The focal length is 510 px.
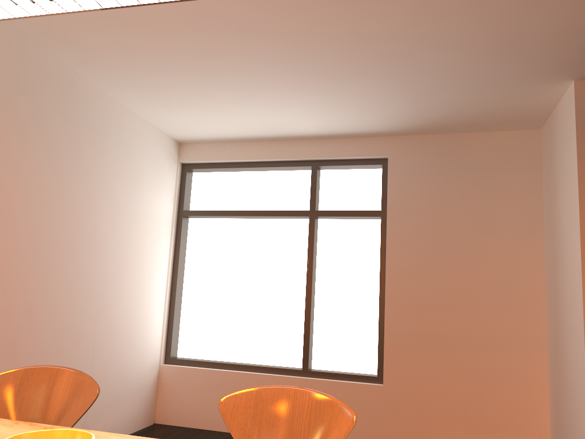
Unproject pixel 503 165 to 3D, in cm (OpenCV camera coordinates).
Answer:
(197, -51, 473)

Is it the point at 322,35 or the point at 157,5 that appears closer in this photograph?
the point at 157,5

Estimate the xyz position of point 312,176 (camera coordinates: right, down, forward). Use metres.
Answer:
(0.21, -0.45, 5.32)

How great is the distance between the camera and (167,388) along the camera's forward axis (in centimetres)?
526

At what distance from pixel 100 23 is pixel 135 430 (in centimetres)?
367

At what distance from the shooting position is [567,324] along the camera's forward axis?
3783 millimetres

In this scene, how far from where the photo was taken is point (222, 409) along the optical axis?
1.54 meters

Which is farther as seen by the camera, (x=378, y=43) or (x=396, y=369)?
(x=396, y=369)

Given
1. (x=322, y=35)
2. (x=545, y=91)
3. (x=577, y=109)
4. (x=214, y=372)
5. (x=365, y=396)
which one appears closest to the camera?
(x=322, y=35)

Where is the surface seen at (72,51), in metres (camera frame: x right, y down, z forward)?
(-1.58, -1.21, 3.64)

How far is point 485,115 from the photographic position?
444 centimetres

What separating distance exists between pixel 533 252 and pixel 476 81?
1.70m

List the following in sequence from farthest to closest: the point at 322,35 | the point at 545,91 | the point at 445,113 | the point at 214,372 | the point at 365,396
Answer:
the point at 214,372 > the point at 365,396 > the point at 445,113 > the point at 545,91 > the point at 322,35

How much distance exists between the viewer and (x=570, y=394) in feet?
12.1

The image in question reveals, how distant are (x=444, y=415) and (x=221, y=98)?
3.41 meters

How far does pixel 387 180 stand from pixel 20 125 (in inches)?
127

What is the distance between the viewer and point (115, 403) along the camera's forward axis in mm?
4548

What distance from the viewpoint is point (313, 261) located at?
5.18m

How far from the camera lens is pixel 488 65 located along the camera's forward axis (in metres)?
3.54

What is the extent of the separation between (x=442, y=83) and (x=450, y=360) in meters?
2.44

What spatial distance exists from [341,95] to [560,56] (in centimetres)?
160

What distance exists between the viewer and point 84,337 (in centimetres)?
412

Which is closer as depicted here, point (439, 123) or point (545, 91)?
point (545, 91)
